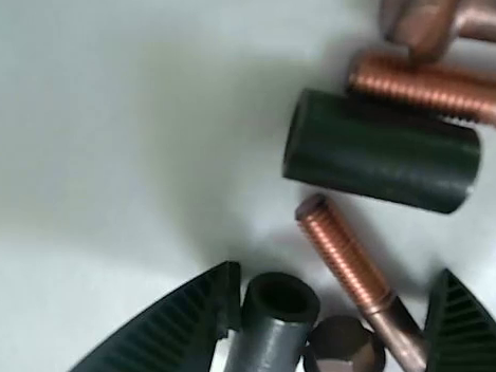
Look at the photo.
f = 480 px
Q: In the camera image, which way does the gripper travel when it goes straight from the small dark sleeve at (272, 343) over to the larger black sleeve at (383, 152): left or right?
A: right
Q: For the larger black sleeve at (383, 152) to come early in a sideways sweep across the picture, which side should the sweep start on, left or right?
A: right
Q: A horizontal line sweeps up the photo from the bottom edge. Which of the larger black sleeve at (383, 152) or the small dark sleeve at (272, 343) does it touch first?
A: the small dark sleeve
